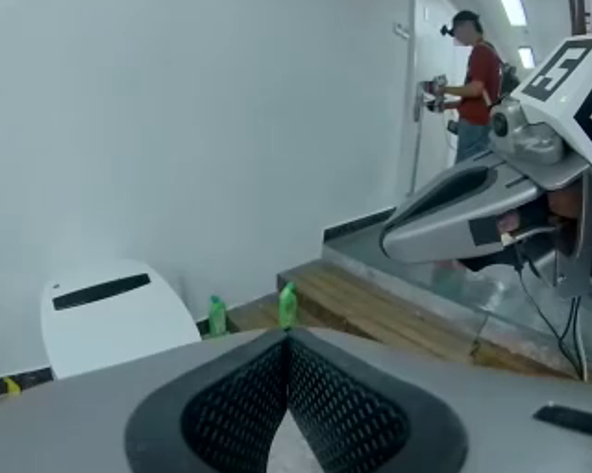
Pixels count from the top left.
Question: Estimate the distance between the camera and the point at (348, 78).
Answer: 1.49 metres

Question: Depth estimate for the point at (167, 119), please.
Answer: 0.93 metres

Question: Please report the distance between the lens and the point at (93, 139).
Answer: 0.78 metres

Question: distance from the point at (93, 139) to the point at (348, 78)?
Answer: 1.39 metres

